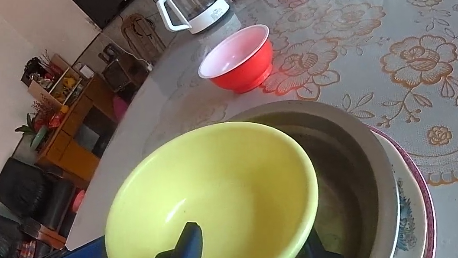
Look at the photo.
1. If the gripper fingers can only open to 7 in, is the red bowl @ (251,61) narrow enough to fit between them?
Yes.
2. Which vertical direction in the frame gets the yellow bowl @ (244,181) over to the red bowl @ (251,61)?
Up.
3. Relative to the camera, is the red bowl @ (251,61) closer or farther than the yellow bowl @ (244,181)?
Farther.
